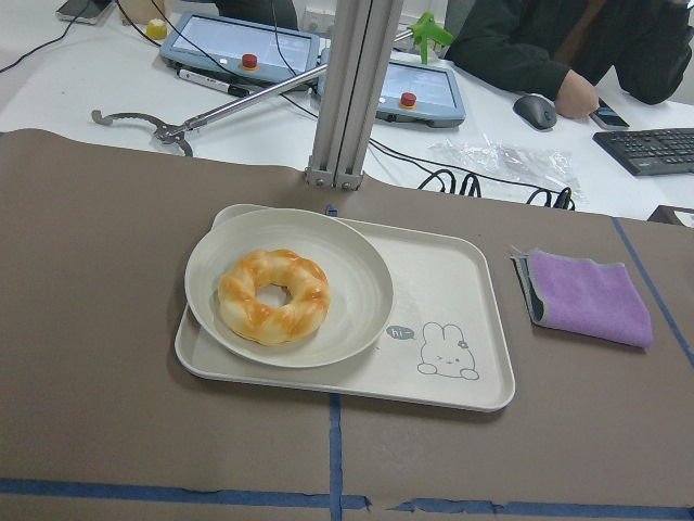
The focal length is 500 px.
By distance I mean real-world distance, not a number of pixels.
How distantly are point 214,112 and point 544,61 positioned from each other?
746 millimetres

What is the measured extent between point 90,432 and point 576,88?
3.708 feet

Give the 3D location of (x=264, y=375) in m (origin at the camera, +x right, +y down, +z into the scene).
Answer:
(-0.071, 0.095, 0.429)

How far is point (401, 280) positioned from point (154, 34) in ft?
2.759

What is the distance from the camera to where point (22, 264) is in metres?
0.469

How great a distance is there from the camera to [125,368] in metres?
0.416

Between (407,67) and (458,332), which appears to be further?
(407,67)

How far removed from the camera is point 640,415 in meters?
0.481

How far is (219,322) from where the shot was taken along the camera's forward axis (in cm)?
44.8

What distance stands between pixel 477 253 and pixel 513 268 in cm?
4.8

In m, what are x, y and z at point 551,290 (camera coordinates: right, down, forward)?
(0.227, 0.030, 0.562)

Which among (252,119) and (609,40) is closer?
(252,119)

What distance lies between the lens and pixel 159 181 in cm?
58.5

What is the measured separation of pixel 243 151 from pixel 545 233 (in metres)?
0.489

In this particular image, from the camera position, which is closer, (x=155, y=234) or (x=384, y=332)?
(x=384, y=332)

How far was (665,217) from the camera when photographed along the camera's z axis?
2.829 ft

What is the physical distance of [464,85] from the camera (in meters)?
1.170

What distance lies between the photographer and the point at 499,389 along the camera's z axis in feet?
1.545

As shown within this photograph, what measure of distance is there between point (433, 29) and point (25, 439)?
1.109 metres

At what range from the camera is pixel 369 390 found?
44.2 cm

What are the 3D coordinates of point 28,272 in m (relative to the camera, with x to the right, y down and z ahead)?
(-0.294, 0.009, 0.463)

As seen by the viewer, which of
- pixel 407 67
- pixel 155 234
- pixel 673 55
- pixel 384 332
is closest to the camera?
pixel 384 332

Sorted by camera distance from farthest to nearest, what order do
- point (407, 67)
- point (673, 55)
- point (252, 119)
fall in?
point (673, 55) → point (407, 67) → point (252, 119)
